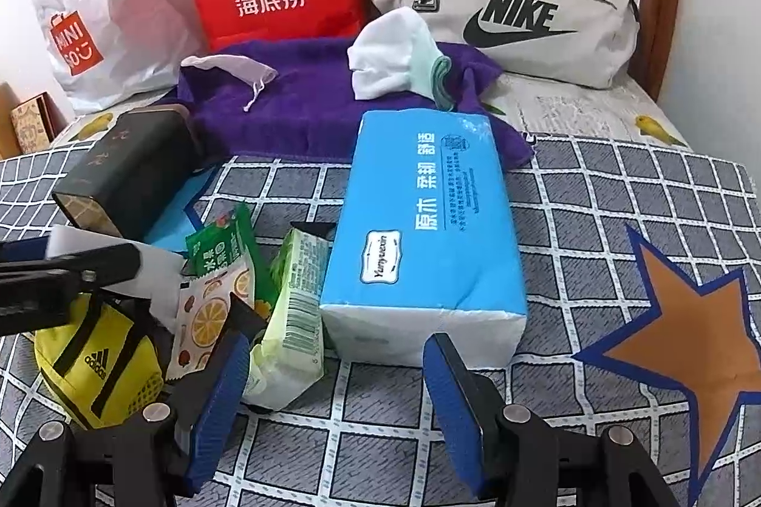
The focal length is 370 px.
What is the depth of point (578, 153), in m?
0.259
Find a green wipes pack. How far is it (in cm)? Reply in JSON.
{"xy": [296, 317], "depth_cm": 14.5}
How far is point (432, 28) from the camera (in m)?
0.382
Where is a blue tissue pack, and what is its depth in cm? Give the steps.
Location: (426, 232)
Edges: (336, 233), (517, 243)
Apparent size = √((517 - 336)² + (243 - 233)²) = 181 px
Real size ≈ 8.4 cm
Distance = focal length × real size / apparent size = 370 × 8.4 / 181 = 17.2 cm
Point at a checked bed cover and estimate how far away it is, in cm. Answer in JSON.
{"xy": [633, 208], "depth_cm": 22.4}
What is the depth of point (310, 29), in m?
0.435
